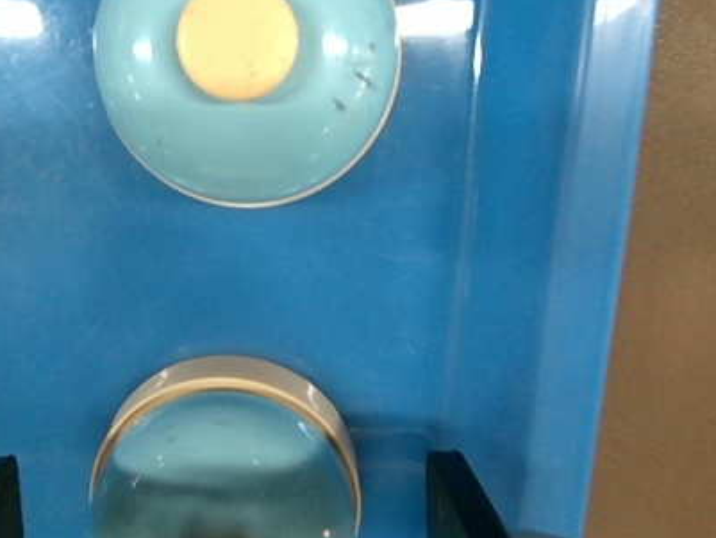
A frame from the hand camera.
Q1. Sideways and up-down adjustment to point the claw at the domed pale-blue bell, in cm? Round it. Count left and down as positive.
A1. -1, -9

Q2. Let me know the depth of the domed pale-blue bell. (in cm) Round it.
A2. 11

